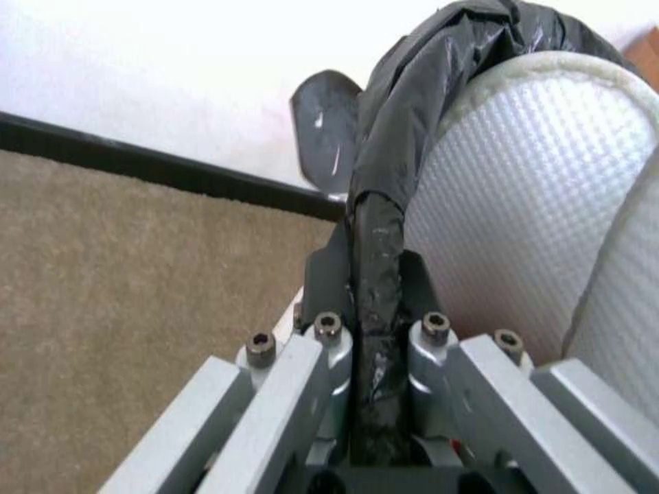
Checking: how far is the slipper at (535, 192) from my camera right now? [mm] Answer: 143 mm
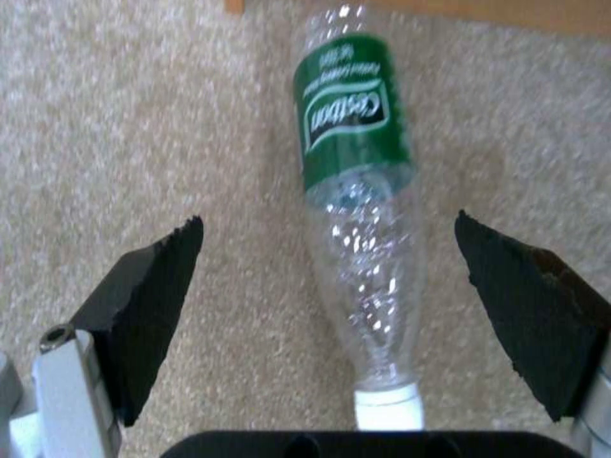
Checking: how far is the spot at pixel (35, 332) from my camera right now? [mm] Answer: 183 mm
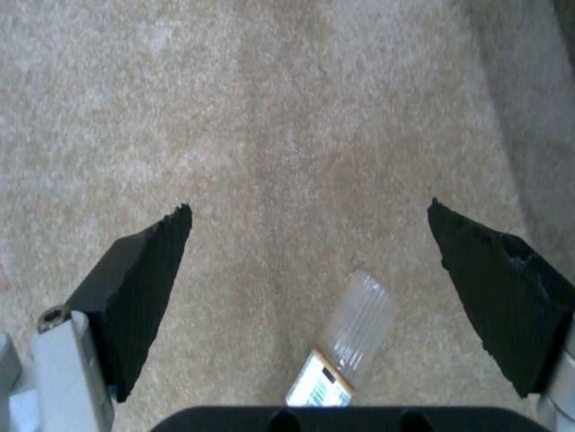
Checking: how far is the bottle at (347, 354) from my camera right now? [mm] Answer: 291 mm
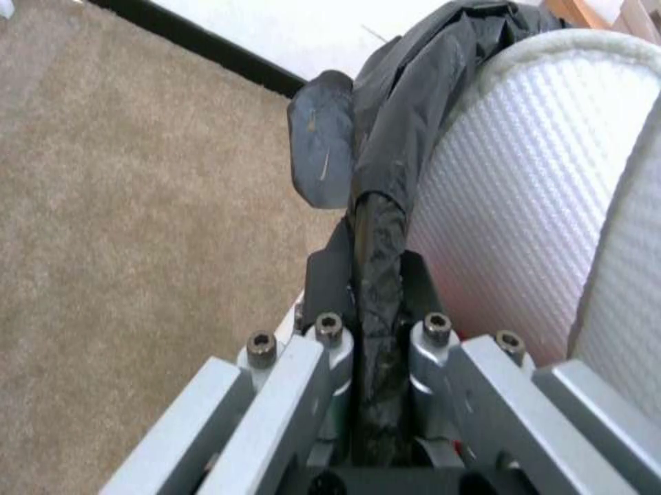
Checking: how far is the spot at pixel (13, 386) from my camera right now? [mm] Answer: 397 mm
